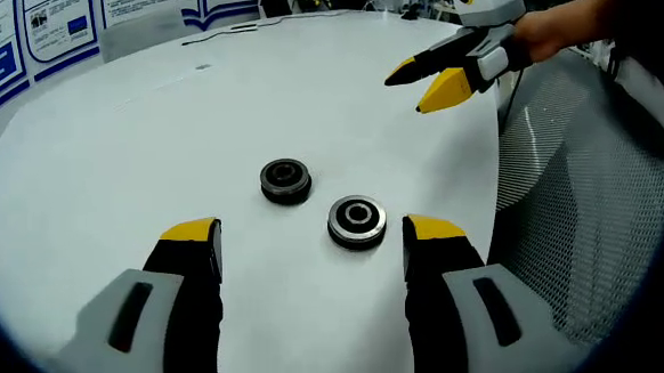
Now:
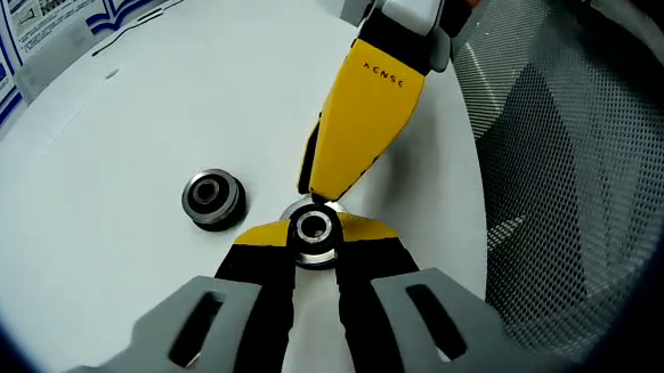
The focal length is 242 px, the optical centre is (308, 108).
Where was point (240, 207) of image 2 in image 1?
[305, 190]
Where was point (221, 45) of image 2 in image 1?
[311, 72]
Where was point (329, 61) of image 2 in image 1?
[399, 108]
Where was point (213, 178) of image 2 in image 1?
[292, 164]
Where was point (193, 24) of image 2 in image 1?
[286, 47]
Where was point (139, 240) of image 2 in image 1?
[205, 194]
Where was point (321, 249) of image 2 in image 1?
[360, 230]
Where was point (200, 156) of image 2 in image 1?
[279, 150]
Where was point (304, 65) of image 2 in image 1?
[378, 107]
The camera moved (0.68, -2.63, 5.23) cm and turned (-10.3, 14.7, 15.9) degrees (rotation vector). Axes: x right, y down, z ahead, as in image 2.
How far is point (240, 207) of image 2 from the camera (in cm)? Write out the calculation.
Match in image 1: (305, 190)
Lens distortion: too large to triangulate
Depth by eye ≈ 14.3 cm
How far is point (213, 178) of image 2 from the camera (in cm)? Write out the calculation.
Match in image 1: (292, 164)
Lens distortion: too large to triangulate
Depth by eye ≈ 15.0 cm
